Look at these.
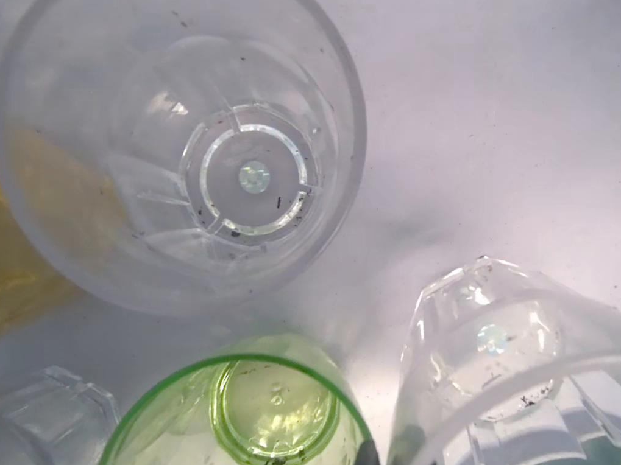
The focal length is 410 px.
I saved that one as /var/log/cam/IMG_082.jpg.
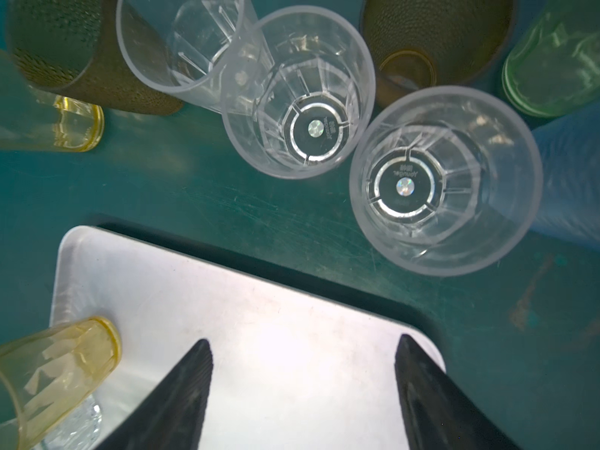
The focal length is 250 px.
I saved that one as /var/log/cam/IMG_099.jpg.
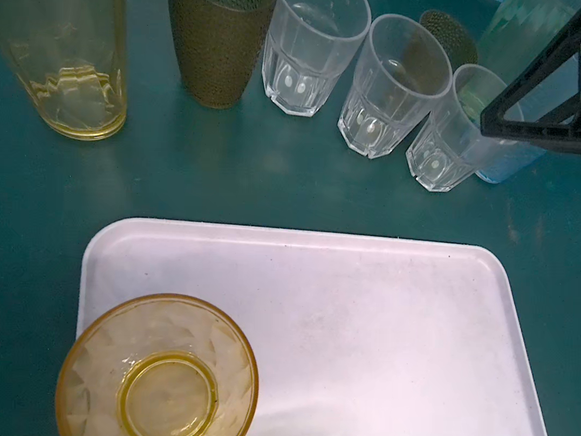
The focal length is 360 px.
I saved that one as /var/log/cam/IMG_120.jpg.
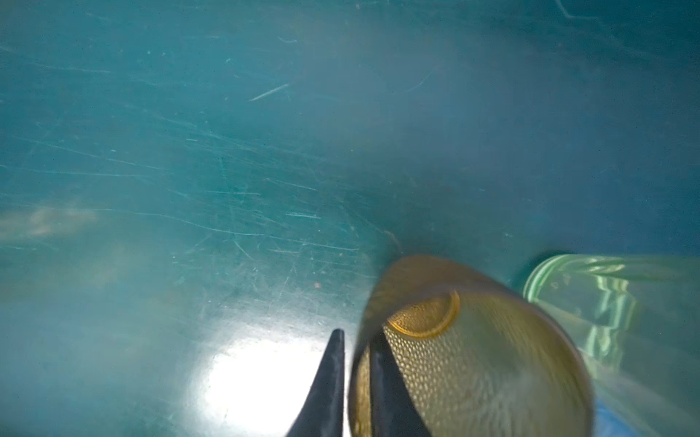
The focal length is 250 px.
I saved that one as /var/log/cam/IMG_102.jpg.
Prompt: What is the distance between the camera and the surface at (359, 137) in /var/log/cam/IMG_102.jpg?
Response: ~15.5 cm

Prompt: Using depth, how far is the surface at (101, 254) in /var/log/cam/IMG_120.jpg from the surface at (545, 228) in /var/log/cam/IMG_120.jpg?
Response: ~47.5 cm

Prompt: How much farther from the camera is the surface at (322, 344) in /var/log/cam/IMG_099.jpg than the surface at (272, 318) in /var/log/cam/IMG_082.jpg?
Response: 4.4 cm

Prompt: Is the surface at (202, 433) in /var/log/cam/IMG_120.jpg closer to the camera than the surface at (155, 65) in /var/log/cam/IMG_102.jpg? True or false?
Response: False

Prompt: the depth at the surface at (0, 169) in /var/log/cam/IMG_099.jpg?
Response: ~29.0 cm

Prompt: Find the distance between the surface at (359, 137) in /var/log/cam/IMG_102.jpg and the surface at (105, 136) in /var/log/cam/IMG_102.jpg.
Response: ~16.5 cm

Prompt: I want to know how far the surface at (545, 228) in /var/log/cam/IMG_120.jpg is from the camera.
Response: ~42.4 cm

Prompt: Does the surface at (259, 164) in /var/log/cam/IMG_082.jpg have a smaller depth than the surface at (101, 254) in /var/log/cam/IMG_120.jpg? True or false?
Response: True

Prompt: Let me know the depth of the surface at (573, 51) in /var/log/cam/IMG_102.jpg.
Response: ~15.2 cm

